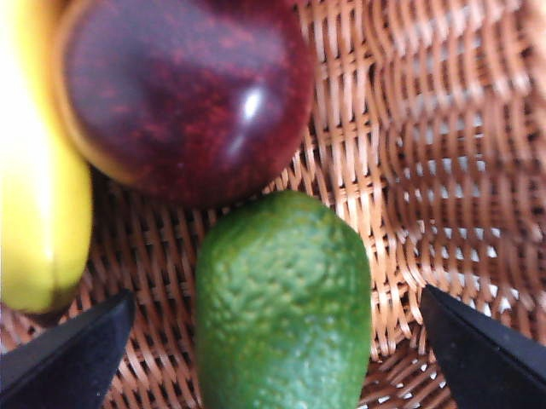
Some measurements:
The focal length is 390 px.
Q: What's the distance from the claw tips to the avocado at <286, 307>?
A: 2.8 cm.
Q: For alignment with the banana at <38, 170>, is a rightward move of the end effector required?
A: No.
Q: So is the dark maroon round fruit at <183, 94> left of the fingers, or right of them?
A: Left.
